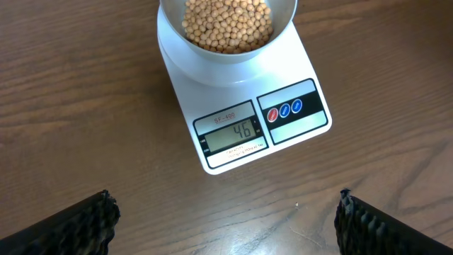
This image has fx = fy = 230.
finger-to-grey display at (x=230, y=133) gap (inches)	6
